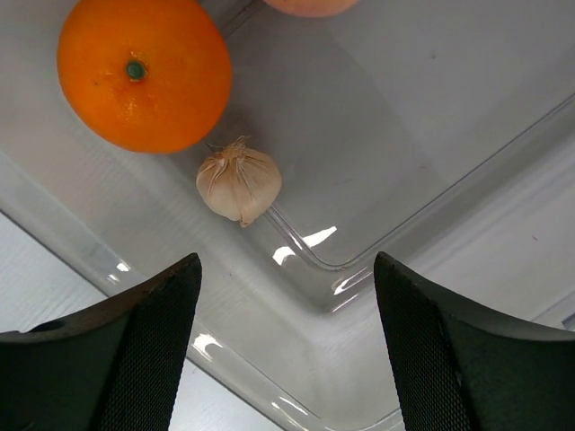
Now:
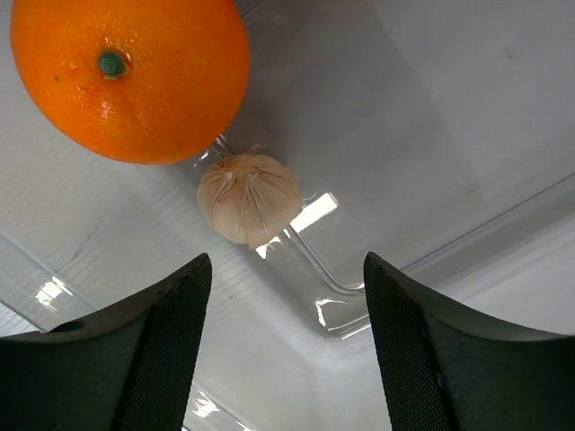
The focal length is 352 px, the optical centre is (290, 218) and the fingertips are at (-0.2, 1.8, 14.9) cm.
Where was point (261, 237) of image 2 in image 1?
[252, 209]
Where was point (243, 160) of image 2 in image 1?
[232, 147]
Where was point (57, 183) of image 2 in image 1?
[75, 188]
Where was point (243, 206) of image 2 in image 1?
[235, 184]
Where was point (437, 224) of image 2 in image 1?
[399, 200]
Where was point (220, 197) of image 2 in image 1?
[216, 179]
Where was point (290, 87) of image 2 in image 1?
[264, 91]
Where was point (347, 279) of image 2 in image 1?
[328, 255]
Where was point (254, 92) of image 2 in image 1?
[236, 98]
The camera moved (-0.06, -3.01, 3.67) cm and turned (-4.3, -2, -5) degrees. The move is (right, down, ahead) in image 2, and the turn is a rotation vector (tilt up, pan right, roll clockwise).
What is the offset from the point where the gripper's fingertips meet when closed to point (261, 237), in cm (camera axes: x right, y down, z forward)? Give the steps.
In image 1: (252, 209)
Lens distortion: small
With the camera's turn undone = (252, 209) rotated by (4.3, 2, 5) degrees = (266, 180)
Disparity in y = 180 - 237 = -57 px
Pixels from centre = 180 - 218 = -38 px
Depth = (focal length * move down - pixels from centre * move ahead) / disparity = (352 * (-3.01) - (-38) * 3.67) / (-57) = (-1059.52 - (-139.46)) / (-57) = -920.06 / (-57) = 16.1 cm
Right of the camera = (x - centre x) * depth / focal length = (261 - 290) * 16.1 / 352 = -1.3 cm
Down from the camera = (y - centre y) * depth / focal length = (237 - 218) * 16.1 / 352 = 0.9 cm
From the fingertips = (right, down, depth) - fingertips = (-1.3, 0.9, 16.1) - (-0.2, 1.8, 14.9) = (-1.1, -0.9, 1.2) cm
Between the fingers? maybe
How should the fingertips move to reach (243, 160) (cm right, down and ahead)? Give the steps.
In image 1: (232, 147)
Lens distortion: small
With the camera's turn undone = (232, 147) rotated by (4.3, 2, 5) degrees = (251, 115)
Disparity in y = 115 - 160 = -45 px
Pixels from centre = 115 - 218 = -103 px
Depth = (focal length * move down - pixels from centre * move ahead) / disparity = (352 * (-3.01) - (-103) * 3.67) / (-45) = (-1059.52 - (-378.01)) / (-45) = -681.51 / (-45) = 15.1 cm
Right of the camera = (x - centre x) * depth / focal length = (243 - 290) * 15.1 / 352 = -2.0 cm
Down from the camera = (y - centre y) * depth / focal length = (160 - 218) * 15.1 / 352 = -2.5 cm
From the fingertips = (right, down, depth) - fingertips = (-2.0, -2.5, 15.1) - (-0.2, 1.8, 14.9) = (-1.8, -4.3, 0.2) cm
Between the fingers? no
